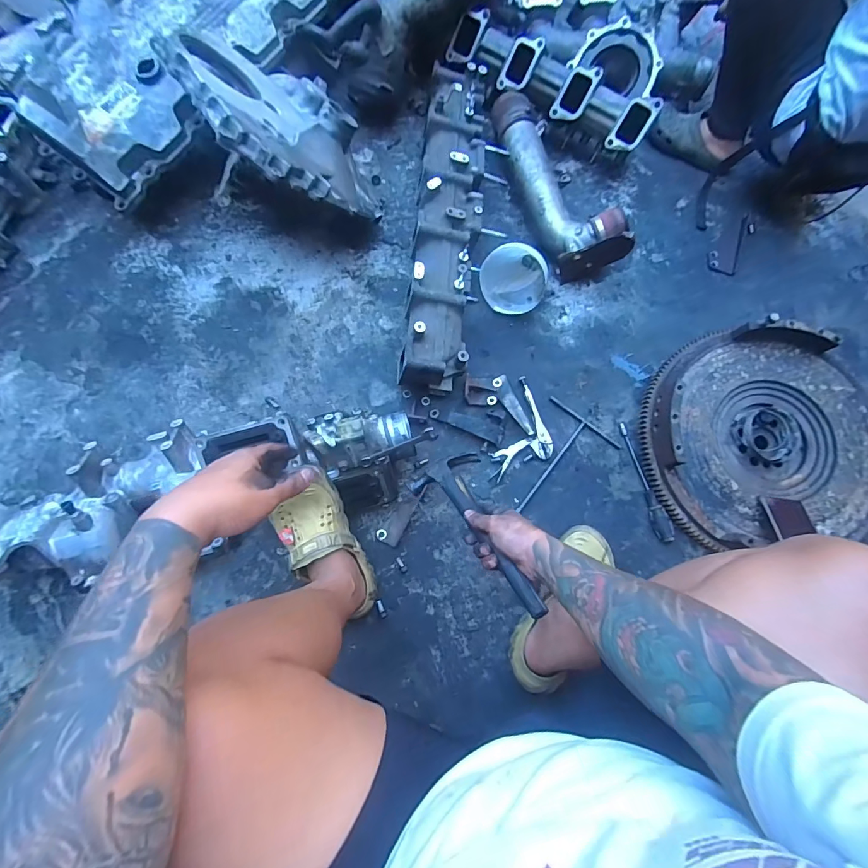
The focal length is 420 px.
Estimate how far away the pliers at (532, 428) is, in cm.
91.3
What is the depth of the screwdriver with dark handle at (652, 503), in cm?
86.9
